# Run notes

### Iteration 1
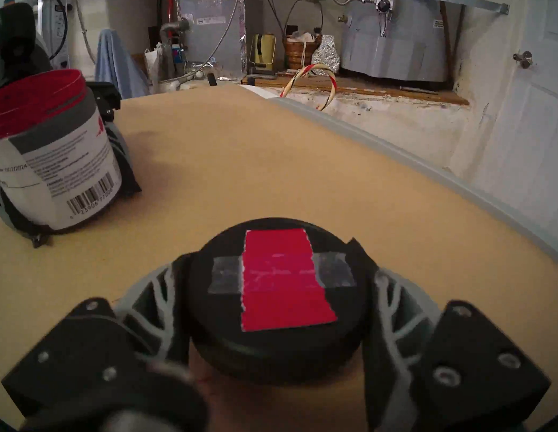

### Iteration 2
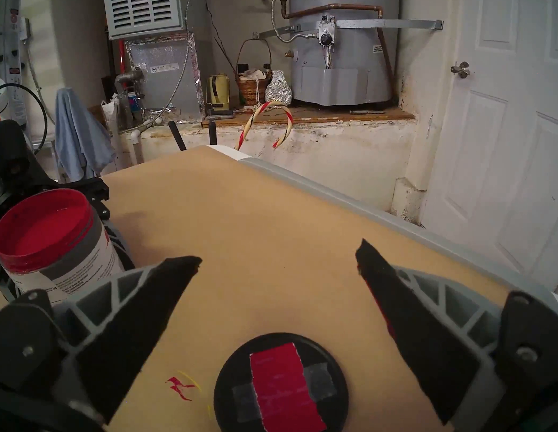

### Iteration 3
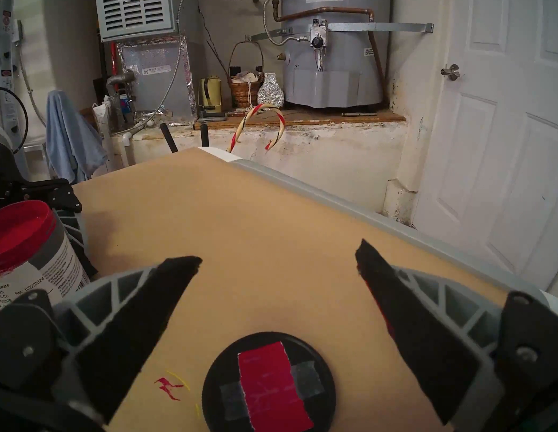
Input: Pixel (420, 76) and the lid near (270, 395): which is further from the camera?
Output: Pixel (420, 76), I'd say.
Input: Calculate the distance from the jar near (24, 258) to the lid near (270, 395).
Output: It's about 151 millimeters.
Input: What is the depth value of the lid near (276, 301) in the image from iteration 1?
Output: The lid near (276, 301) in the image from iteration 1 sits about 84 millimeters away.
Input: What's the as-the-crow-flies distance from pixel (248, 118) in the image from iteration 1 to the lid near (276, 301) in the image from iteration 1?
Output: Roughly 255 millimeters in a straight line.
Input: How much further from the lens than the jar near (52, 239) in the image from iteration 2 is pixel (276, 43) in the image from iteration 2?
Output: Something like 1349 millimeters.
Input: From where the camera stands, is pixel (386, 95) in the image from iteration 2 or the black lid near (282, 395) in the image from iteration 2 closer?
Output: The black lid near (282, 395) in the image from iteration 2 is nearer.
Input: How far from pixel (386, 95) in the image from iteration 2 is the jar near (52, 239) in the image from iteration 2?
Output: I'd say 1620 millimeters.
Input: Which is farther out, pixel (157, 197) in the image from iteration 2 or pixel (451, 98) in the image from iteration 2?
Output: That's pixel (451, 98) in the image from iteration 2.
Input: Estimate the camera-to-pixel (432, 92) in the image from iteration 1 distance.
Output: Around 1200 millimeters.
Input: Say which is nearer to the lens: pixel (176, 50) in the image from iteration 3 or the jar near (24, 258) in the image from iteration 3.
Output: The closer one is the jar near (24, 258) in the image from iteration 3.
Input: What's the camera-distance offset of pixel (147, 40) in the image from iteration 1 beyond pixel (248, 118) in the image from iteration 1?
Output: 1018 millimeters behind.
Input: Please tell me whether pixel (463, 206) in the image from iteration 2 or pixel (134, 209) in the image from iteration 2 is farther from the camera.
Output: That's pixel (463, 206) in the image from iteration 2.
